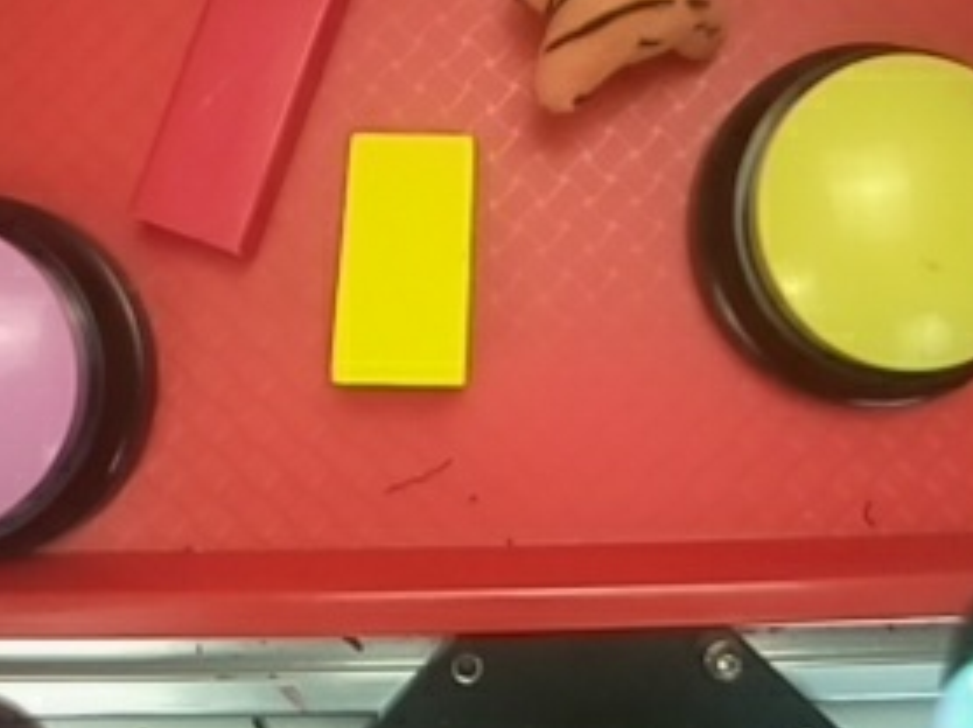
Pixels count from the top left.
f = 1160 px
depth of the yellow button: 246 mm
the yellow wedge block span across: 30 mm
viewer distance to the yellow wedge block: 261 mm
